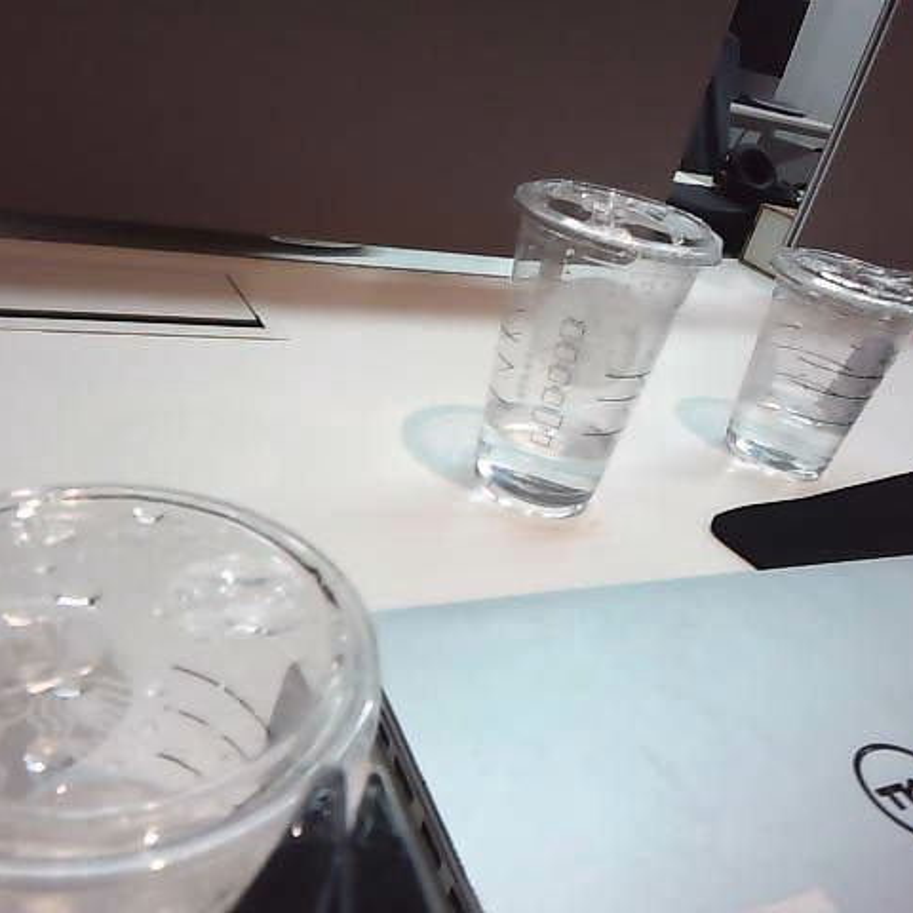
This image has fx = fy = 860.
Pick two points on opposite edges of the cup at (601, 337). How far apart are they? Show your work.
True size ≈ 15.8 cm
Edges: (575, 513), (623, 192)
Apparent size = √((623 - 575)² + (513 - 192)²) = 325 px
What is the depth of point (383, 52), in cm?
62.6
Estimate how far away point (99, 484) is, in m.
0.370
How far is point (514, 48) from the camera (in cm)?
66.4
